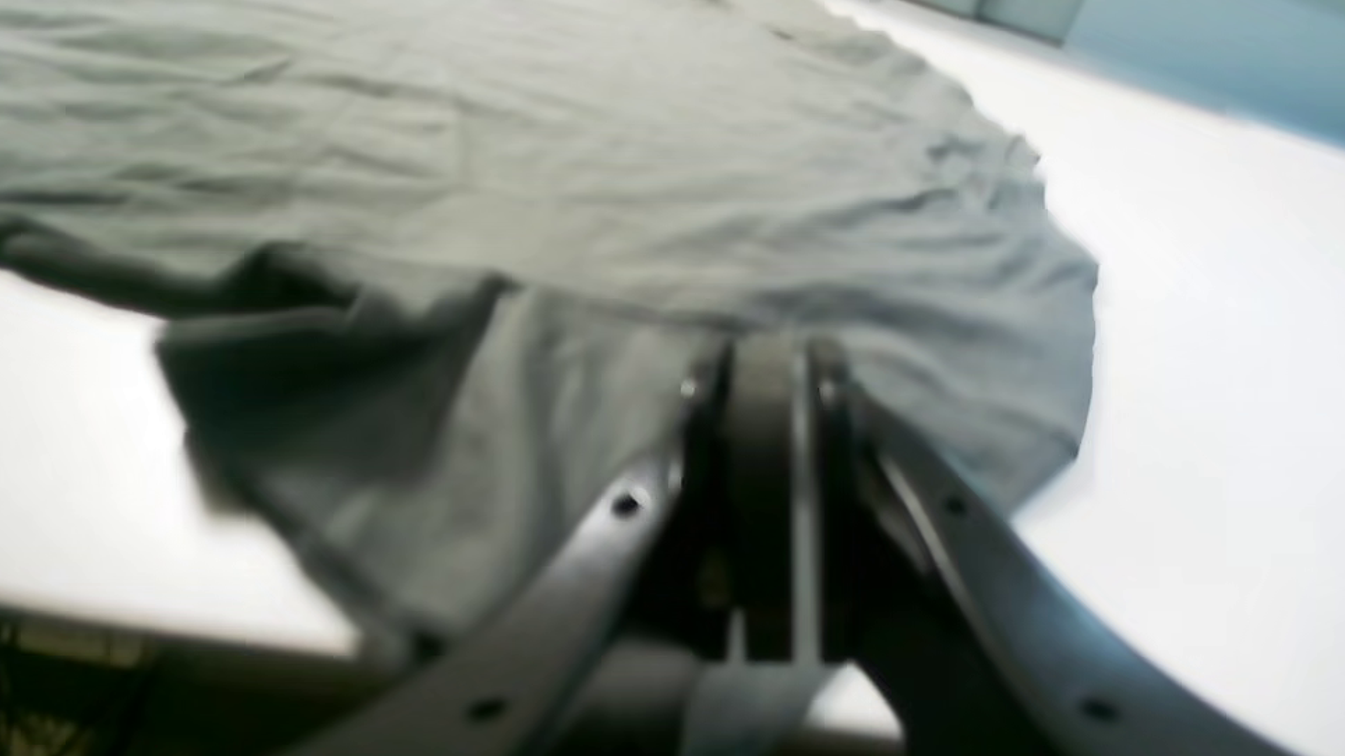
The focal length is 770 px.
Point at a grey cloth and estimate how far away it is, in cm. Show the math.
Position in the image: (466, 169)
Opposite edges: (64, 288), (1093, 288)
Apparent span = 1093 − 64 = 1029 px
Physical span ≈ 36.2 cm
Distance from the camera = focal length × physical span / apparent span = 770 × 36.2 / 1029 = 27.1 cm
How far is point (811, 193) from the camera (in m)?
0.353
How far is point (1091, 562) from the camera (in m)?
0.225
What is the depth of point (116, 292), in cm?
19.6
